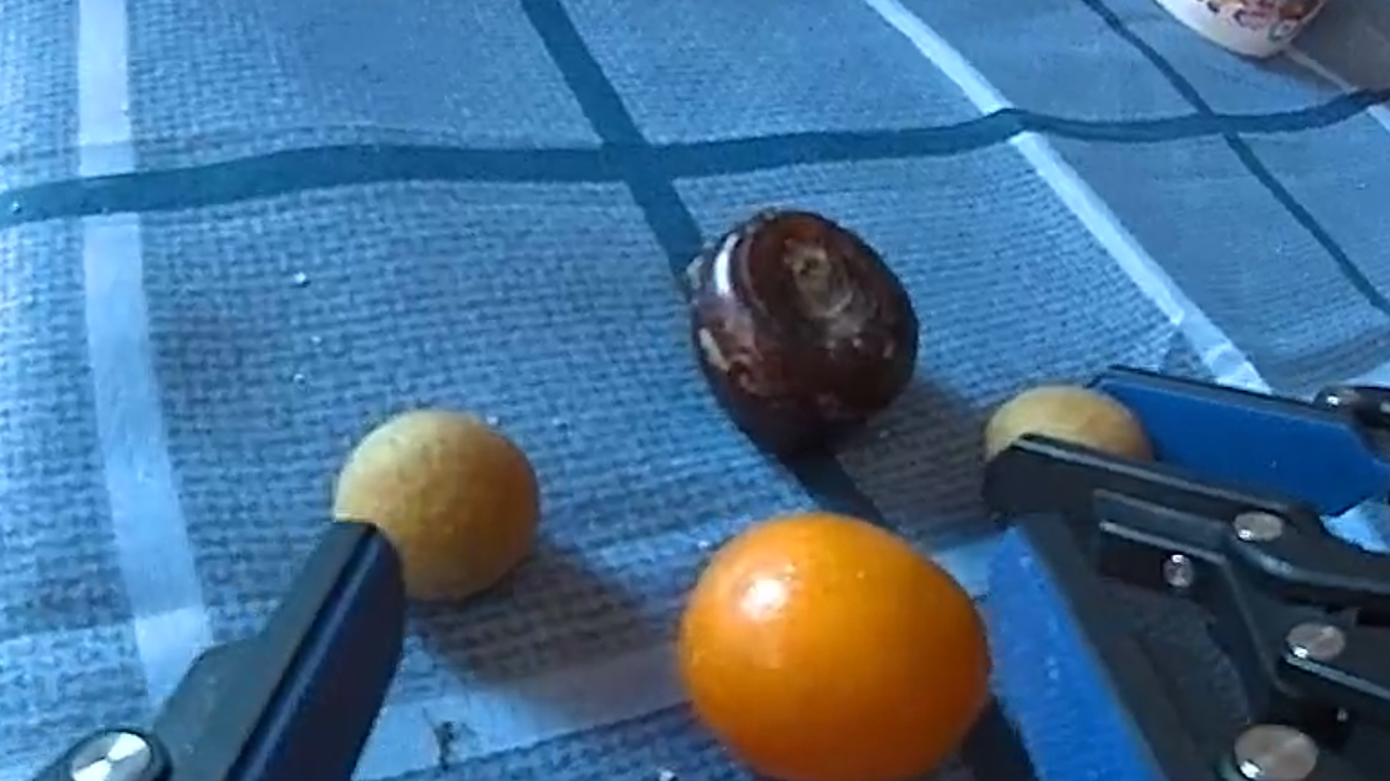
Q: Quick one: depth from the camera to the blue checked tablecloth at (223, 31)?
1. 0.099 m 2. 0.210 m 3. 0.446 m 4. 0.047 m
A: 2
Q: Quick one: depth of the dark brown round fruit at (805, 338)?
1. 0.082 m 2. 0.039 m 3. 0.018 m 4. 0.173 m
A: 4
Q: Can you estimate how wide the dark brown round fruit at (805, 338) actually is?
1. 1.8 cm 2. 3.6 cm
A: 2
